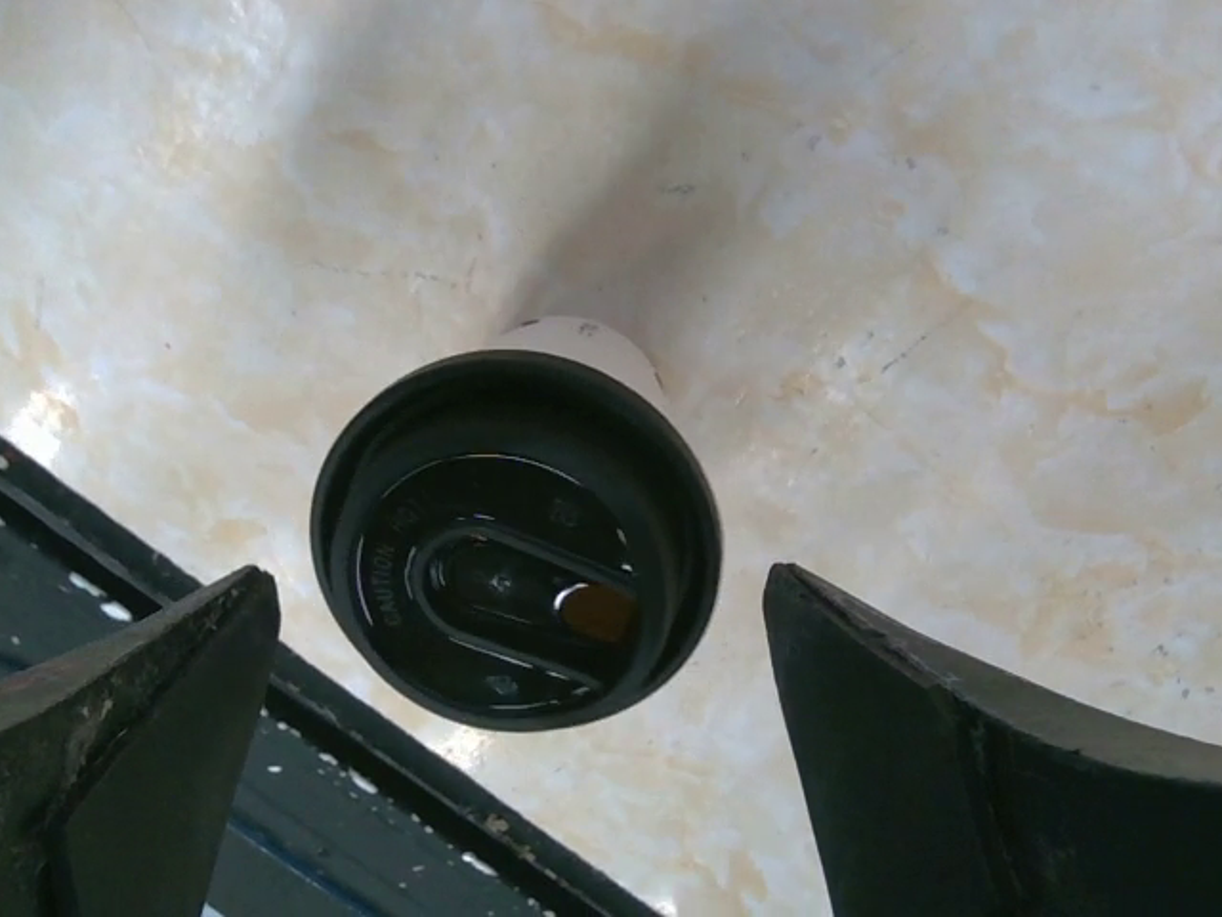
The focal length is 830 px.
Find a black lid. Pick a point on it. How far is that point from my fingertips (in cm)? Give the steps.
Where the fingertips would meet: pixel (520, 578), depth ≈ 14.9 cm
Black lid: pixel (516, 533), depth ≈ 15.8 cm
Ahead = object depth − fingertip depth = 15.8 − 14.9 = 0.9 cm
Right of the fingertips ≈ -0.1 cm
Down from the fingertips ≈ -0.7 cm
Straight-line distance = √(ahead² + right² + down²) = √(0.9² + (-0.1)² + (-0.7)²) = 1.1 cm
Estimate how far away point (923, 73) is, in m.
0.228
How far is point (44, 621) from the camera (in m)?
0.345
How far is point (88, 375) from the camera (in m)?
0.302
